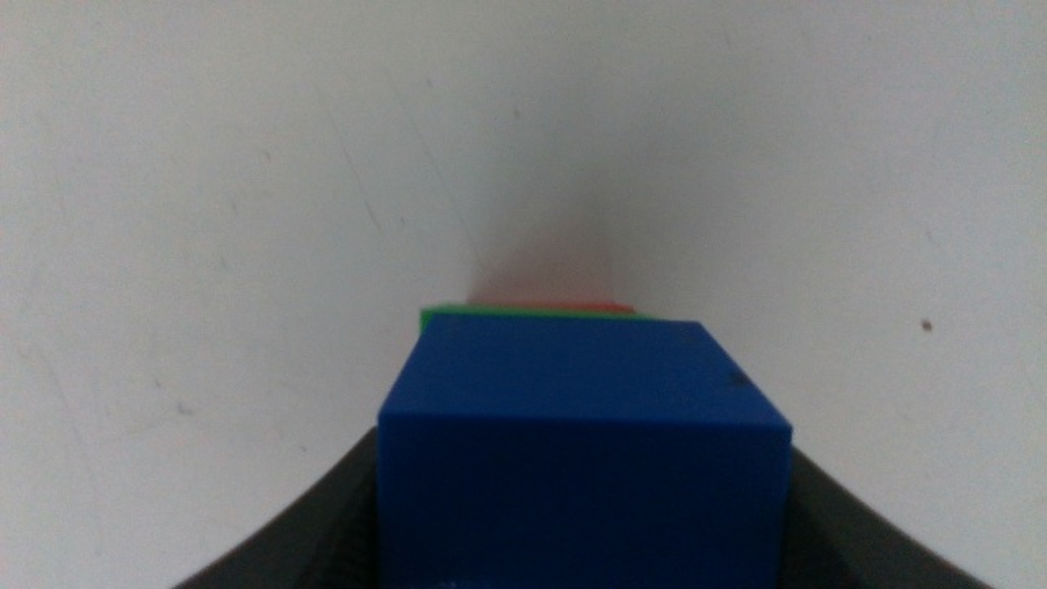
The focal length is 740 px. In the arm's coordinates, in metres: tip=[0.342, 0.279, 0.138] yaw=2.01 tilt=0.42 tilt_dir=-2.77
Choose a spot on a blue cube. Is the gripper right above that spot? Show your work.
Blue cube: at (583, 436)
Going straight down, the gripper lands at: (558, 497)
Gap right in the image ≈ 0.002 m
Gap up in the image ≈ 0.012 m
Image right, in the arm's axes = (cos(yaw), sin(yaw)) = (cos(2.01), sin(2.01)) = (-0.425, 0.905)
Image up, in the arm's axes = (-sin(yaw), cos(yaw)) = (-0.905, -0.425)
Move = gap right × image right + gap up × image up = 0.002 × (-0.425, 0.905) + 0.012 × (-0.905, -0.425) = (-0.012, -0.003) m
New position = tip + move = (0.342, 0.279) + (-0.012, -0.003) = (0.330, 0.276) m
Length of the move = √((-0.012)² + (-0.003)²) = 0.012 m
Lined up (within 0.02 m)? 0.012 < 0.02, so yes
